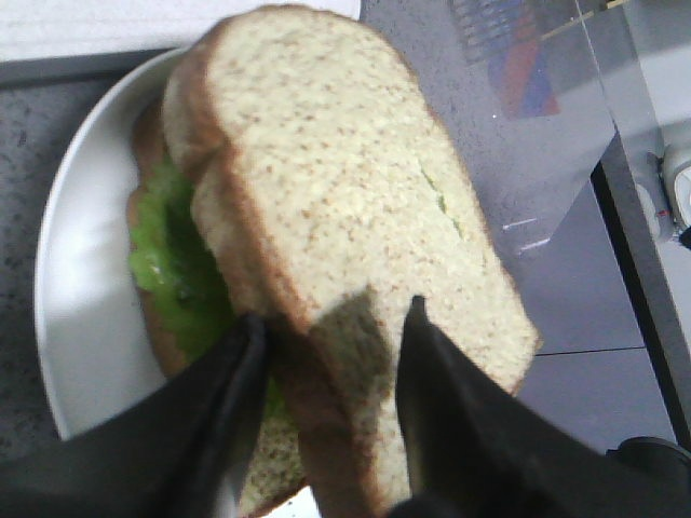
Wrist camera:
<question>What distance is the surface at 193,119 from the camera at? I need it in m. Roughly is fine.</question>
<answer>0.13</answer>
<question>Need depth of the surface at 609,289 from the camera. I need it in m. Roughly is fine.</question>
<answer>0.96</answer>
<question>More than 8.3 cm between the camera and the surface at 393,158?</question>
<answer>Yes</answer>
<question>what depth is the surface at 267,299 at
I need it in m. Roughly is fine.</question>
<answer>0.12</answer>
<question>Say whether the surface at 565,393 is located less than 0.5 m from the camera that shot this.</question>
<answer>No</answer>
